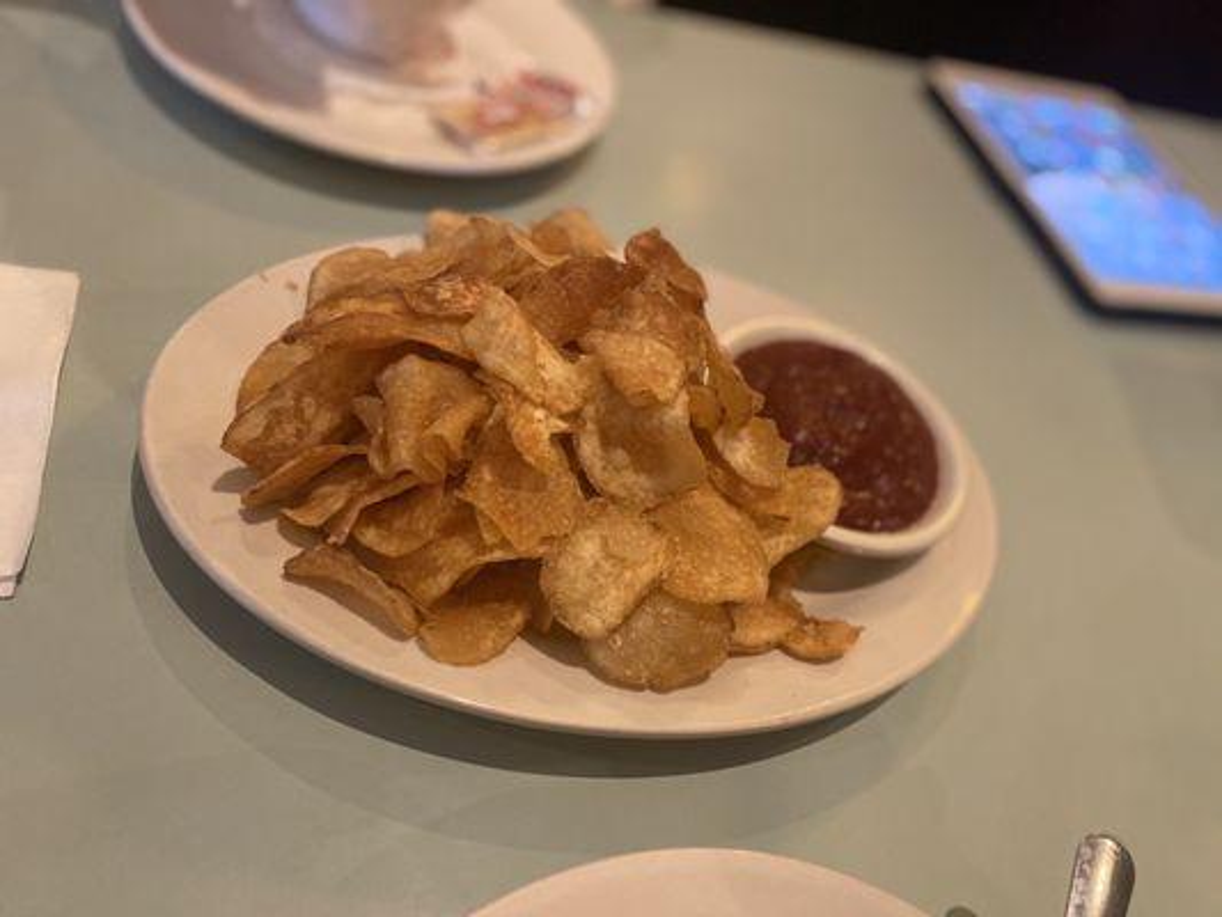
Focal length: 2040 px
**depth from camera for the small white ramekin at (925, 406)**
27.9 inches.

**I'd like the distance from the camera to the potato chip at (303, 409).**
23.0 inches.

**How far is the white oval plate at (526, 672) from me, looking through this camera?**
22.5 inches.

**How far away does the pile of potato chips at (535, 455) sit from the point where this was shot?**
22.3 inches.

